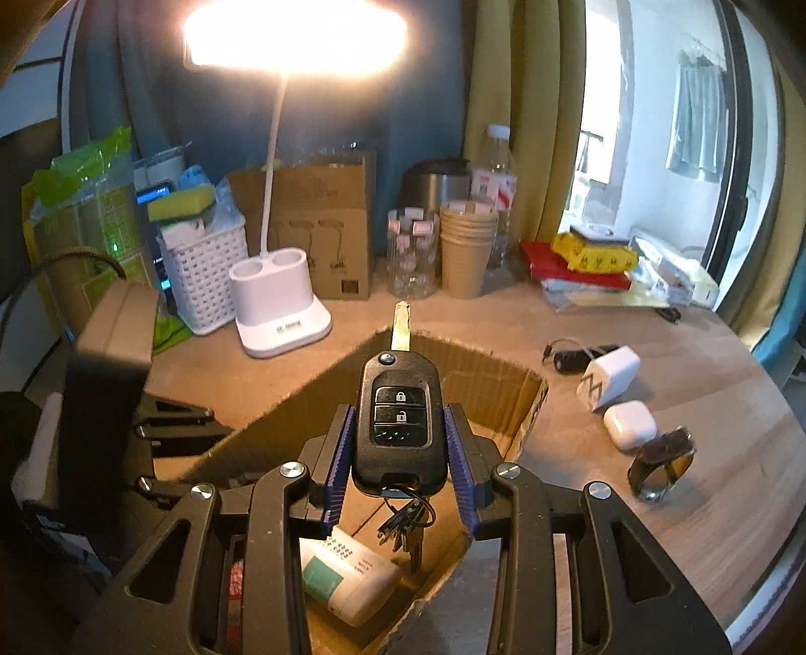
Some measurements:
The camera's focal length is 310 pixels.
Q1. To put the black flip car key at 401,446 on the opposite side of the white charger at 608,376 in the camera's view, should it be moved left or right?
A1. Right

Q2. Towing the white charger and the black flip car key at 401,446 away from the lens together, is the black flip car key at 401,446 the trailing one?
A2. Yes

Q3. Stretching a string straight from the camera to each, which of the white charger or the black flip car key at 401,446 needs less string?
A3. The black flip car key

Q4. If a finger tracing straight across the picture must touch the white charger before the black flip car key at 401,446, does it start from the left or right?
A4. Right

